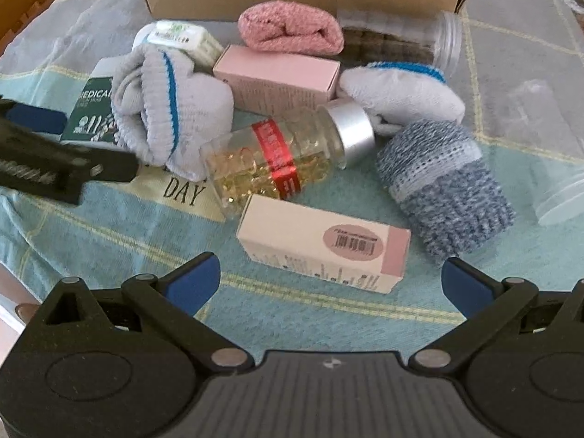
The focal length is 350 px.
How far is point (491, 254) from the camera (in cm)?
18.3
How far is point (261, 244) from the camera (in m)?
0.147
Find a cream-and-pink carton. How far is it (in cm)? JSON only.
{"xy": [325, 245], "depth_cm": 14.6}
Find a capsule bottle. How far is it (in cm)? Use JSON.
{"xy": [279, 162], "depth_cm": 16.5}
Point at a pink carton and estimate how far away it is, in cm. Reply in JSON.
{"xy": [279, 78], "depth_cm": 19.5}
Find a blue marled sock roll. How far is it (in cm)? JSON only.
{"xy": [445, 185], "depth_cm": 16.5}
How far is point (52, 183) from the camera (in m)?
0.106
